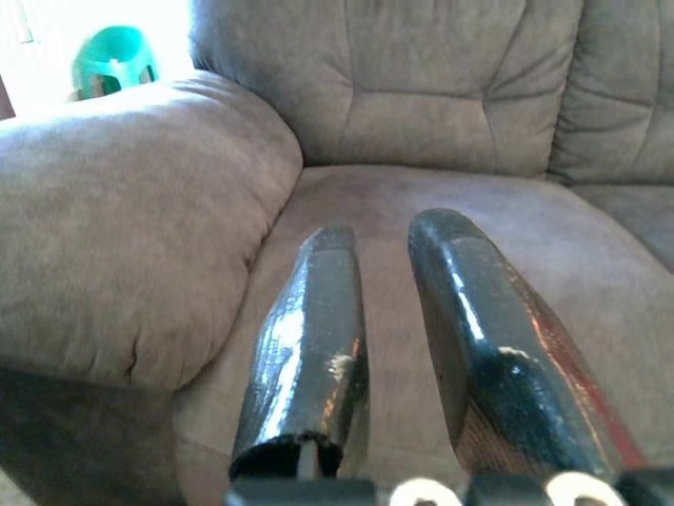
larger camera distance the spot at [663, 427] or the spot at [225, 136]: the spot at [225, 136]
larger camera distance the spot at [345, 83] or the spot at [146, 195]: the spot at [345, 83]
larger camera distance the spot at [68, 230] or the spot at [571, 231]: the spot at [571, 231]
